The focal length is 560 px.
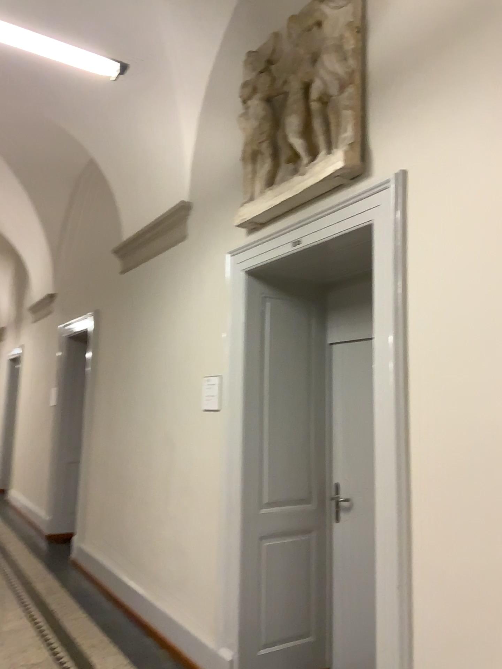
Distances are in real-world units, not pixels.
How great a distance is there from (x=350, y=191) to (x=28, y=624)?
3533 millimetres

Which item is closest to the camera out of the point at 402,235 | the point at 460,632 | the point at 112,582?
the point at 460,632

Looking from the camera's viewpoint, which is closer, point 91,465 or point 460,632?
point 460,632

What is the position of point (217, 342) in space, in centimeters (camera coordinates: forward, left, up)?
(345, 20, -9)

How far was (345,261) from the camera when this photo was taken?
3014mm

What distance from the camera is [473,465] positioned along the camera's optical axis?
6.23 ft

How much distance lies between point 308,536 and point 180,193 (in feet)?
8.09

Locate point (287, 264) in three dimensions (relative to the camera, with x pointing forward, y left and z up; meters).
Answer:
(3.10, -0.21, 0.35)

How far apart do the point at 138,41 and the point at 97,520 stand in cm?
361

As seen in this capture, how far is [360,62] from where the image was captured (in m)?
2.54

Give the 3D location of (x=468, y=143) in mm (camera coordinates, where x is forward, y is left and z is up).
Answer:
(2035, -796, 670)

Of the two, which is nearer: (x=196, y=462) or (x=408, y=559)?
(x=408, y=559)

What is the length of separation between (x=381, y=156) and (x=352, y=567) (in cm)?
229

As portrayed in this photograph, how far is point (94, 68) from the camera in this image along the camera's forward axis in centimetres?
230

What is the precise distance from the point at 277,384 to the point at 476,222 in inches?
64.8

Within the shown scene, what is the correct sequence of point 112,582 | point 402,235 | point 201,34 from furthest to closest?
point 112,582 → point 201,34 → point 402,235

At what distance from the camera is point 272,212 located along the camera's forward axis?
302cm

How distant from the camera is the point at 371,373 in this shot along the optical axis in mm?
2973

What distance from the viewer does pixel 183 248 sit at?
13.3ft

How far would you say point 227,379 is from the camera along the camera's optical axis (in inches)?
128

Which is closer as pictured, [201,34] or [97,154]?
[201,34]

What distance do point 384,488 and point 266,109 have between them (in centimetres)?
210

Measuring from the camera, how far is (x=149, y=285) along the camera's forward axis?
183 inches
